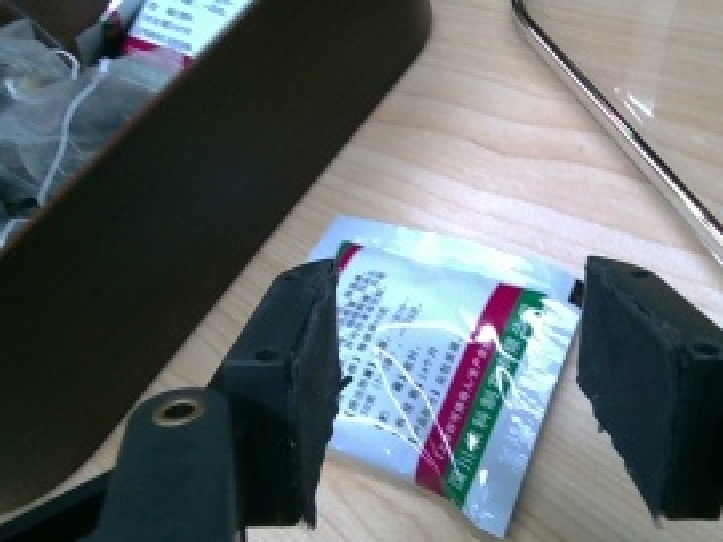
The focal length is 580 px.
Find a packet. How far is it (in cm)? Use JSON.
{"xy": [457, 313], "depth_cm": 15.2}
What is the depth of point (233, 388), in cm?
7.0
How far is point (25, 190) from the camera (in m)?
0.162
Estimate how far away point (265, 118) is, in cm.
16.9
